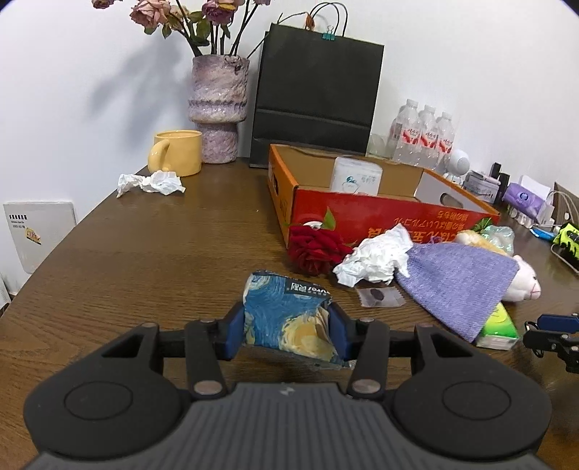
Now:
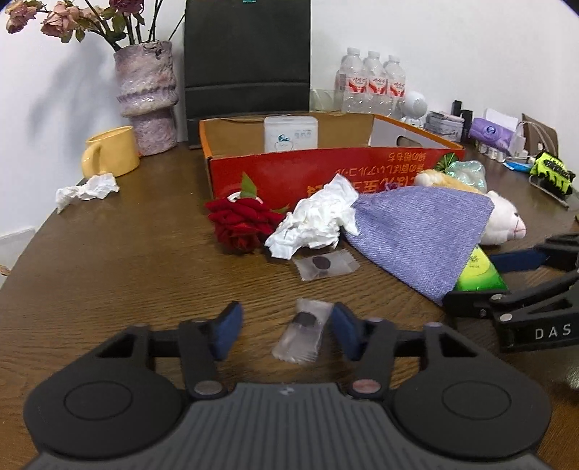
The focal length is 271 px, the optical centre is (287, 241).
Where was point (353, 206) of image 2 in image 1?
[407, 253]
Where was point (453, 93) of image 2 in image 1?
[495, 156]
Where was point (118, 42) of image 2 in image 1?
[200, 48]
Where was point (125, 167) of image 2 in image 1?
[187, 170]
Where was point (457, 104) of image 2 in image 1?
[497, 166]
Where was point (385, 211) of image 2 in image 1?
[433, 262]
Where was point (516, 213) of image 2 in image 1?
[534, 277]
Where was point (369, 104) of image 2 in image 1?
[418, 156]
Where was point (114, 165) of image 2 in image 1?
[178, 165]
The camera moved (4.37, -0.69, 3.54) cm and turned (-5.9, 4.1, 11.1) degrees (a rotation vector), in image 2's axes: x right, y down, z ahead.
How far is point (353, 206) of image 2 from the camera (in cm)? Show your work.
Same point in image 1: (407, 253)
Lens distortion: too large to triangulate
Depth ~ 24.3 cm
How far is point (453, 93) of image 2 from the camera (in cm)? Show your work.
Same point in image 1: (495, 156)
Lens distortion: too large to triangulate
Depth ~ 68.6 cm
